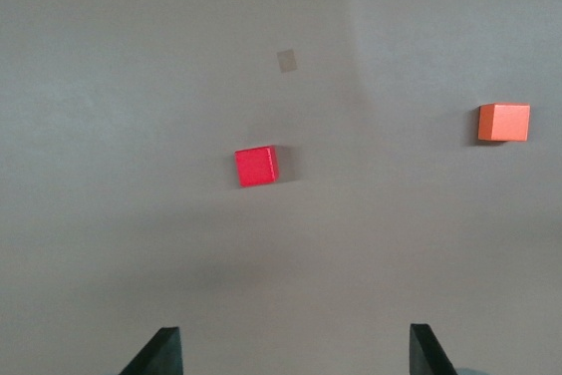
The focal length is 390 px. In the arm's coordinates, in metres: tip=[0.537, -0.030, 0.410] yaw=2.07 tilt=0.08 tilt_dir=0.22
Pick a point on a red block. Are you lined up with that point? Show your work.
Red block: at (257, 168)
Where the gripper would land: (321, 183)
Gap right in the image: about -0.084 m
Gap up in the image: about 0.030 m
Image right, in the arm's axes = (cos(yaw), sin(yaw)) = (cos(2.07), sin(2.07)) = (-0.479, 0.878)
Image up, in the arm's axes = (-sin(yaw), cos(yaw)) = (-0.878, -0.479)
Move = gap right * image right + gap up * image up = -0.084 * (-0.479, 0.878) + 0.030 * (-0.878, -0.479) = (0.014, -0.088) m
Target = tip + move = (0.537, -0.030) + (0.014, -0.088) = (0.551, -0.118) m
Length of the move = sqrt(0.014^2 + (-0.088)^2) = 0.089 m
Lined up (within 0.02 m)? 0.089 >= 0.02, so no
